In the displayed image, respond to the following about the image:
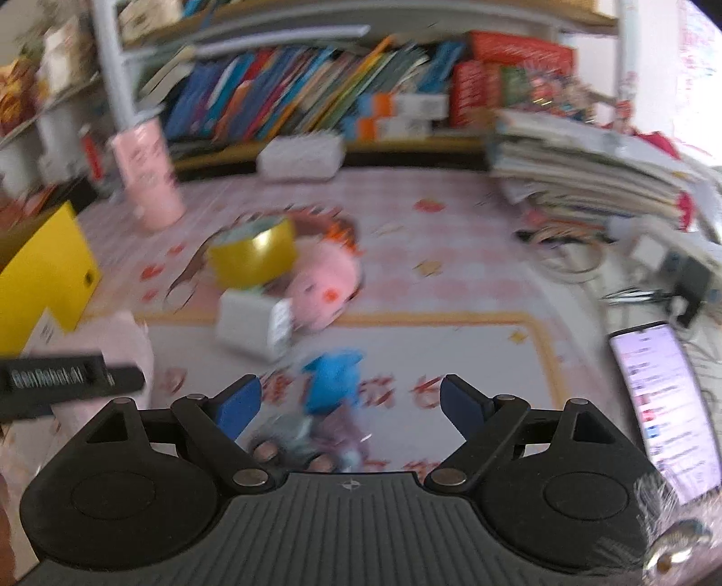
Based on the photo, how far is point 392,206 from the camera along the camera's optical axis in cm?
42.6

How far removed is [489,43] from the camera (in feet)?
1.450

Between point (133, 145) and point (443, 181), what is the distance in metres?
0.457

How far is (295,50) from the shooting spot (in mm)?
484

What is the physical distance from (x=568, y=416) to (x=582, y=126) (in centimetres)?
47.5

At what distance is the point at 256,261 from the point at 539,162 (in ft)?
1.080

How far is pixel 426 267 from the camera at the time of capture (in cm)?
32.5

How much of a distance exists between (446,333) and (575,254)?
196mm

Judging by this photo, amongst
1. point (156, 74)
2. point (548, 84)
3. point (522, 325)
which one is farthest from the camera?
point (156, 74)

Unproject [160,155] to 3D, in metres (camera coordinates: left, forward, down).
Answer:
(0.272, 0.398, -0.208)

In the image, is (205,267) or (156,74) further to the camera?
(156,74)

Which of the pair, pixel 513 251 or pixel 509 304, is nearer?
pixel 509 304

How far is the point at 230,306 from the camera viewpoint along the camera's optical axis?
9.60 inches

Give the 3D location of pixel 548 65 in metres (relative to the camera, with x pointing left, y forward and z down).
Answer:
(-0.367, 0.427, -0.433)

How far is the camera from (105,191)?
67.5cm

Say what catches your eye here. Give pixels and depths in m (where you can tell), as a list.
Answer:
- yellow box (41,289)
- lit phone (668,410)
- gold tape (253,255): 0.280 m
- charger (253,325): 0.239 m
- small blue toy (334,383): 0.207 m

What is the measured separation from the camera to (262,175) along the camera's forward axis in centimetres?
50.7

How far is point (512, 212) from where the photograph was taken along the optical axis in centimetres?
39.7
